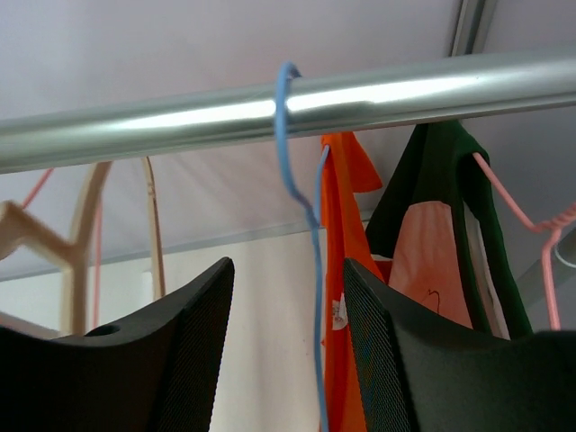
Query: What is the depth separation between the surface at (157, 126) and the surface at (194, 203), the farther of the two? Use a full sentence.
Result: The depth of the surface at (194, 203) exceeds that of the surface at (157, 126) by 50.0 cm.
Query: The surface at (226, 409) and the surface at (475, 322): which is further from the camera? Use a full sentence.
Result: Between the surface at (475, 322) and the surface at (226, 409), the one that lies farther from the camera is the surface at (226, 409).
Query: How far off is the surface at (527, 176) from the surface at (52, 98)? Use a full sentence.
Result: Between the surface at (52, 98) and the surface at (527, 176), the distance is 55.5 cm.
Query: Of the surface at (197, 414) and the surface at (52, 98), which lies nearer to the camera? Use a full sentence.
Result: Of the surface at (197, 414) and the surface at (52, 98), nearest the camera position is the surface at (197, 414).
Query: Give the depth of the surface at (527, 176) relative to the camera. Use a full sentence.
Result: Seen from the camera, the surface at (527, 176) lies at a depth of 36.8 cm.
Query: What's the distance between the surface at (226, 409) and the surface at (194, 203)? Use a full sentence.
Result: As the crow flies, the surface at (226, 409) to the surface at (194, 203) is 34.7 cm.
